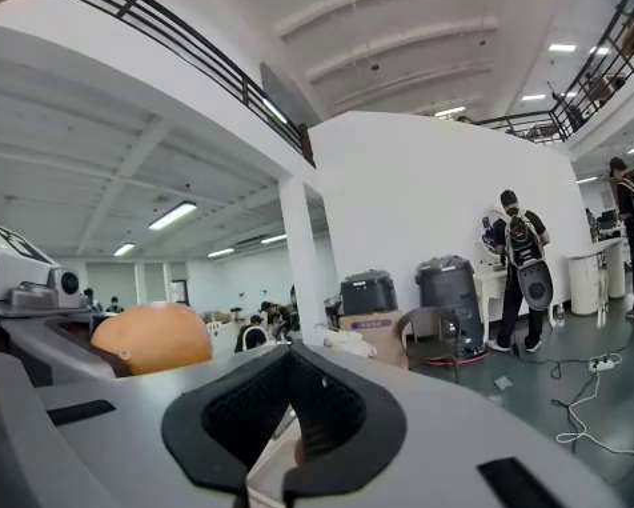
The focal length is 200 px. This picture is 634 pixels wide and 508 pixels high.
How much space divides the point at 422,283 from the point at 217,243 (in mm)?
4514

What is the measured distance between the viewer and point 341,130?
9.397 feet

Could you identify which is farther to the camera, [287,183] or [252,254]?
[252,254]

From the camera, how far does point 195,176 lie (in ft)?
6.59

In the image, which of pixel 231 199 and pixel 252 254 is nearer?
pixel 231 199

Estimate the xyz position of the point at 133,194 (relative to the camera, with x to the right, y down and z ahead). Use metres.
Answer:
(-2.289, -0.761, 1.857)

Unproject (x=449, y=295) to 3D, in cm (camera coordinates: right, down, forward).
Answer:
(123.6, 38.3, 172.8)

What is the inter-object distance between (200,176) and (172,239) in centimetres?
268.8

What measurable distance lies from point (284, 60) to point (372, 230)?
12.106ft

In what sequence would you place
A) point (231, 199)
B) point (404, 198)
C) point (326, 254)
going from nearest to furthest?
point (404, 198)
point (231, 199)
point (326, 254)

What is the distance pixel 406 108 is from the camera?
5597mm

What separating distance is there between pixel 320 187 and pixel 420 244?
5.234ft

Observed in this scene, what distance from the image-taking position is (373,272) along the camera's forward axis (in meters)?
2.20

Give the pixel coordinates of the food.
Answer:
(151, 338)

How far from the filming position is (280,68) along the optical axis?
2.83m

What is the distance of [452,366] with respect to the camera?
1.69 metres

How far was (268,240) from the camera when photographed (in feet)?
15.60

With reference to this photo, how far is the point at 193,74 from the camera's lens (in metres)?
0.92
